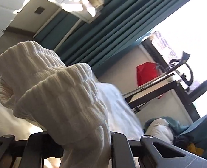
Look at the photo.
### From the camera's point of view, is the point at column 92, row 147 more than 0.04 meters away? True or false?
True

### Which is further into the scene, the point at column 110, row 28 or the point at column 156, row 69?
The point at column 110, row 28

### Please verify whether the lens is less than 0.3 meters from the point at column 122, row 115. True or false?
False

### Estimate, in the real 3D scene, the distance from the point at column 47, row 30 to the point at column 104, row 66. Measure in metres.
0.80 meters

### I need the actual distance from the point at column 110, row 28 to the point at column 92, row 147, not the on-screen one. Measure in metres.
1.77 meters

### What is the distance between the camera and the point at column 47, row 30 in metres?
1.86 meters

